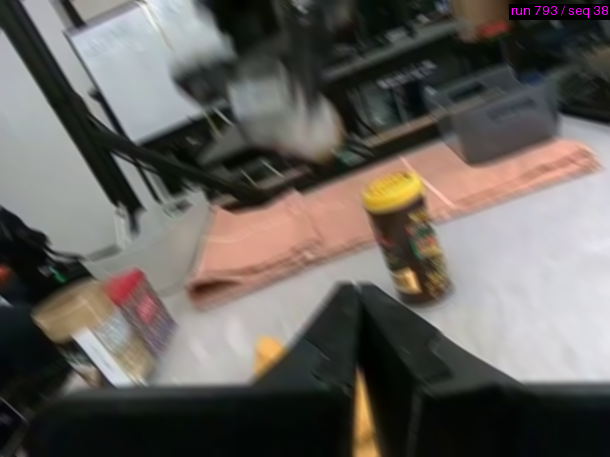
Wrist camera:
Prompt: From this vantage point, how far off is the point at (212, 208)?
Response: Roughly 80.0 cm.

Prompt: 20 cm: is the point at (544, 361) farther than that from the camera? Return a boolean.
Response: true

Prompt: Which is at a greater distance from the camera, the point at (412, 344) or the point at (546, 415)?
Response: The point at (412, 344) is more distant.

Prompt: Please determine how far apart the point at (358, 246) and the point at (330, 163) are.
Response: Best guess: 33.4 cm.

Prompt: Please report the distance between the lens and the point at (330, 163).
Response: 79.6 cm or so.

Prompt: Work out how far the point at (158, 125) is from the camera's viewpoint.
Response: 301.0 cm from the camera.

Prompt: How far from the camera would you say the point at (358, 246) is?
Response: Close to 49.8 cm.

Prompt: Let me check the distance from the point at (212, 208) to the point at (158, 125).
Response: Best guess: 248.0 cm.

